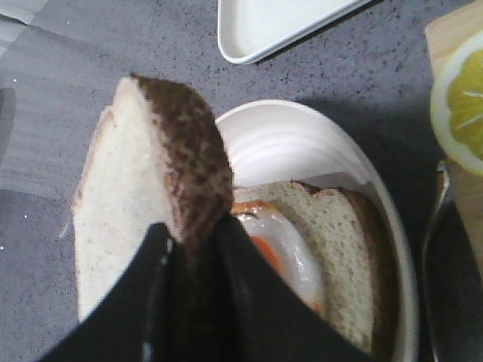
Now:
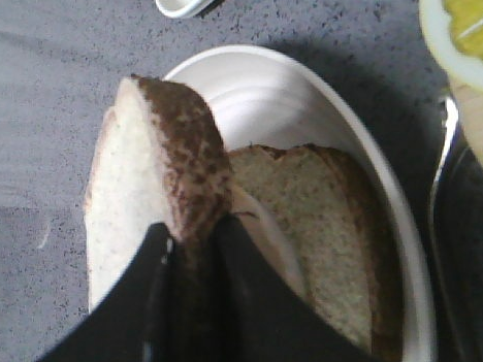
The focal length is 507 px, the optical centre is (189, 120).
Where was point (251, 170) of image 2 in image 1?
[289, 200]
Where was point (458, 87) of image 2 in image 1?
[451, 162]
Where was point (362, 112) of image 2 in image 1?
[381, 167]
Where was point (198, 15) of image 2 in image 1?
[253, 64]
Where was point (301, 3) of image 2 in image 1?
[342, 71]
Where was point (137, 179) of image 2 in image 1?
moved
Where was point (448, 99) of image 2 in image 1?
[444, 169]
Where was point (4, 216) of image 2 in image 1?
[50, 205]
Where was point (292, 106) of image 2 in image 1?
[326, 153]
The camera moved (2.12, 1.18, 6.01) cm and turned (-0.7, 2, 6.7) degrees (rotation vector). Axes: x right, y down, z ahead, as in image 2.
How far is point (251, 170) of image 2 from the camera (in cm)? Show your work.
In image 1: (289, 200)
Lens distortion: small
With the camera's turn undone = (289, 200) rotated by (0.7, -2, -6.7) degrees = (279, 182)
Disparity in x = 279 - 251 = 28 px
Pixels from centre = 279 - 189 = 90 px
Depth = (focal length · move right - pixels from centre · move ahead) / disparity = (507 · 2.12 - 90 · 6.01) / 28 = (1074.84 - 540.9) / 28 = 533.94 / 28 = 19.1 cm
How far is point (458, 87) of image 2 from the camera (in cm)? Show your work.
In image 1: (451, 162)
Lens distortion: small
With the camera's turn undone = (451, 162) rotated by (0.7, -2, -6.7) degrees = (432, 126)
Disparity in y = 126 - 87 = 39 px
Pixels from centre = 126 - 120 = 6 px
Depth = (focal length · move down - pixels from centre · move ahead) / disparity = (507 · 1.18 - 6 · 6.01) / 39 = (598.26 - 36.06) / 39 = 562.2 / 39 = 14.4 cm
